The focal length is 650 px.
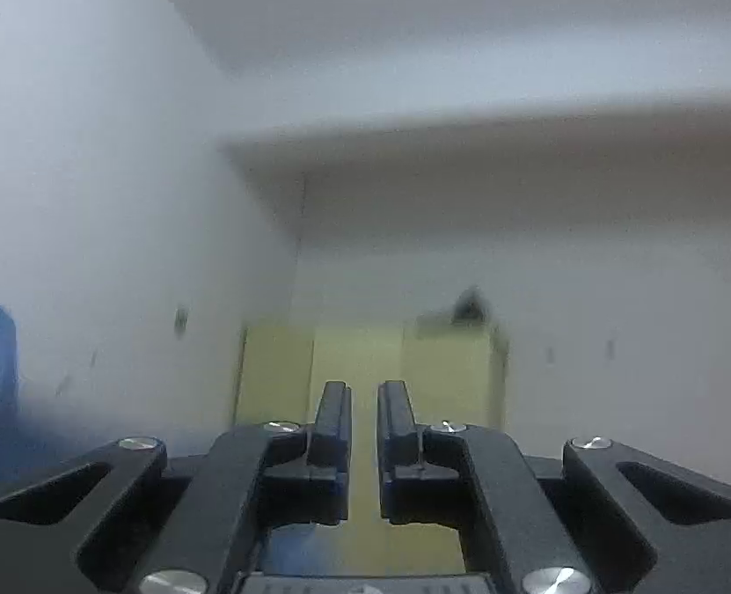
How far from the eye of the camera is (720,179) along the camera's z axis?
2.69m

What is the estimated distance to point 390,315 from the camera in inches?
119.11

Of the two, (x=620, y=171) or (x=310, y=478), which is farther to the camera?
(x=620, y=171)

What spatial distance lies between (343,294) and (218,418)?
95.7cm

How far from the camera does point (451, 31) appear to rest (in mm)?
2193

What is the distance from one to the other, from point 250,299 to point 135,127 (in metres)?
0.92

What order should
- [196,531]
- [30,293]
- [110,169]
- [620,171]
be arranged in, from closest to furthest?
1. [196,531]
2. [30,293]
3. [110,169]
4. [620,171]

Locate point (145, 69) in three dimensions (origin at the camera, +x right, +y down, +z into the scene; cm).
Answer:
(-77.4, -78.4, 212.5)

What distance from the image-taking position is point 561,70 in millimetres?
2243

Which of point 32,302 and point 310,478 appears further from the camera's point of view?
point 32,302

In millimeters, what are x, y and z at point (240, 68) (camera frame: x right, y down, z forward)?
(-506, -915, 2514)

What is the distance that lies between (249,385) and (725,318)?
201.4 cm

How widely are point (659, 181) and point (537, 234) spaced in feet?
2.07

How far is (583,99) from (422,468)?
2332 millimetres

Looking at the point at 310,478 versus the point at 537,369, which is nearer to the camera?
the point at 310,478

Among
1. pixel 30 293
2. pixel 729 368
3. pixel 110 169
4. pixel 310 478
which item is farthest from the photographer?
pixel 729 368

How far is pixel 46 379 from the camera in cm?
163.8

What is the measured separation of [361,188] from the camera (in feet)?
10.36

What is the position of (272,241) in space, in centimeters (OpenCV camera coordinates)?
(-41.7, -24.5, 292.8)

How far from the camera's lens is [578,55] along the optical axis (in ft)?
7.30

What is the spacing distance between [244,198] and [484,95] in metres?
1.08

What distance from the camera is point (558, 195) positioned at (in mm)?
2921

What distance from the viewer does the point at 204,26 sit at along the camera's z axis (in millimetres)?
2299
